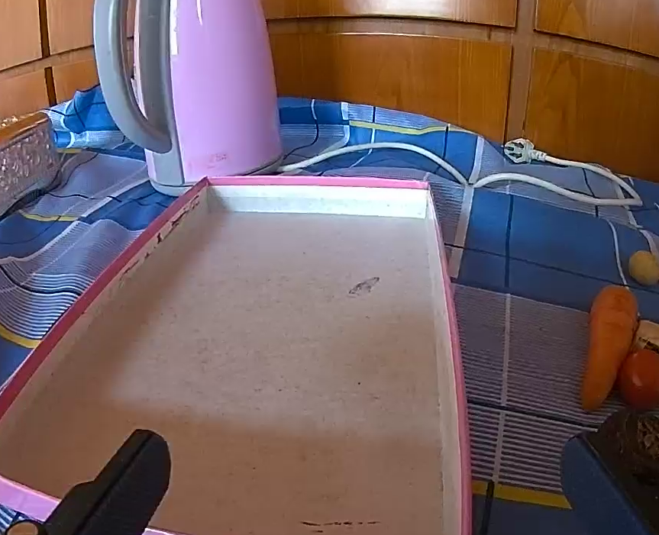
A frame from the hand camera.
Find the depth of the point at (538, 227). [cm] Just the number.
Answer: 36
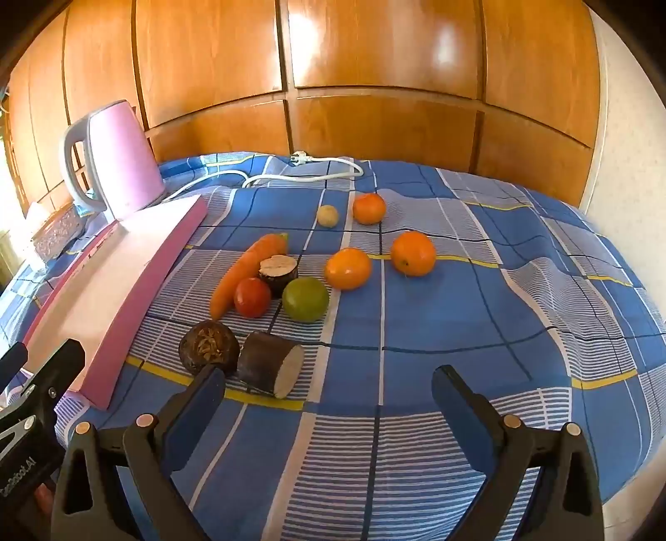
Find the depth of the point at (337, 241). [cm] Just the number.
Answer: 27
